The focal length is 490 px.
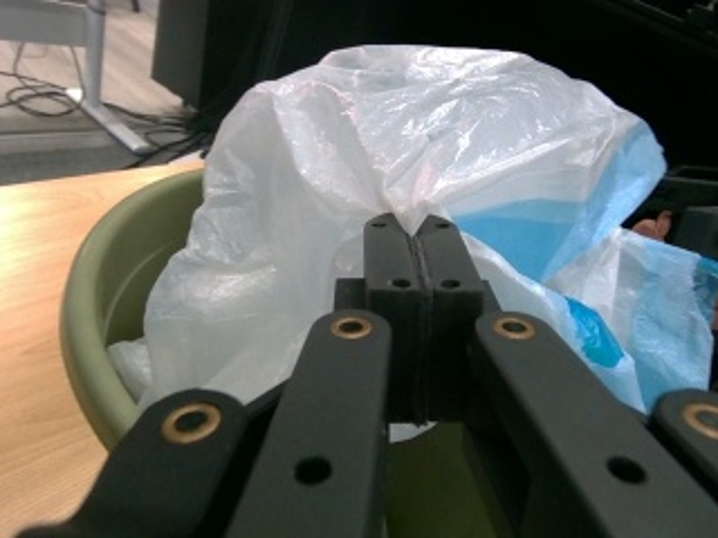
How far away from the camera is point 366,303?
0.089 metres

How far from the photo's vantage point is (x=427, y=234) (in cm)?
10.9

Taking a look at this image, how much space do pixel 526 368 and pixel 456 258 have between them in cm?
3.4

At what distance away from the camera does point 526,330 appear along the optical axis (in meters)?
0.076

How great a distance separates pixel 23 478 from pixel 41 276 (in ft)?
0.596

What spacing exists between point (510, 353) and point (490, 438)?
1.8 centimetres

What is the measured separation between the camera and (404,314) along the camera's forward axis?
0.287 feet

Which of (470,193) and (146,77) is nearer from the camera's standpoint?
(470,193)

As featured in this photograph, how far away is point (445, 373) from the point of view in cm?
9.0

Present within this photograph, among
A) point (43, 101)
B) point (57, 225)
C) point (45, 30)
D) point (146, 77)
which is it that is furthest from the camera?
point (146, 77)

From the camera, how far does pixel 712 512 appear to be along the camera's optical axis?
0.146 feet

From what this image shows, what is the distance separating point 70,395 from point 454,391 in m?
0.332

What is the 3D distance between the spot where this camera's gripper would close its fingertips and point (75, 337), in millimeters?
98

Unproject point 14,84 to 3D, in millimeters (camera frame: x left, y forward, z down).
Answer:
(1342, 1935, -722)

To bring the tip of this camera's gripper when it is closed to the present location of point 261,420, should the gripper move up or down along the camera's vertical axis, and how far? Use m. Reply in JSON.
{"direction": "down", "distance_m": 0.025}

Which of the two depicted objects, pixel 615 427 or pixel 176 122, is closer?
pixel 615 427

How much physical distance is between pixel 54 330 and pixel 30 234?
12.0cm

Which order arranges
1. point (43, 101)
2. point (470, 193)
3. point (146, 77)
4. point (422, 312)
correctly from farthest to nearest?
1. point (146, 77)
2. point (43, 101)
3. point (470, 193)
4. point (422, 312)

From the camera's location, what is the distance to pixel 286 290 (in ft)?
0.452

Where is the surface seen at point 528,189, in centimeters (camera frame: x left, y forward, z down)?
(-4.7, 13.3, -2.2)

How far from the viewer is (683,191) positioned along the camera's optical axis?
0.918 ft

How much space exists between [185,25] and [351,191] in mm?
2126

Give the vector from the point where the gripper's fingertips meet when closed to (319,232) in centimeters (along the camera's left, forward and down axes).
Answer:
(1.9, 2.5, -0.5)

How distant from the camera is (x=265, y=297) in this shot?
0.458ft

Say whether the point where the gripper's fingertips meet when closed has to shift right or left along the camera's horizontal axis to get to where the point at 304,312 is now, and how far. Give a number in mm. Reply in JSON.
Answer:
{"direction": "left", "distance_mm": 24}

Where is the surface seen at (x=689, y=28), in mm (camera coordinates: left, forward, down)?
(-636, 905, -464)

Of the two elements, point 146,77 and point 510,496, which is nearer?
point 510,496
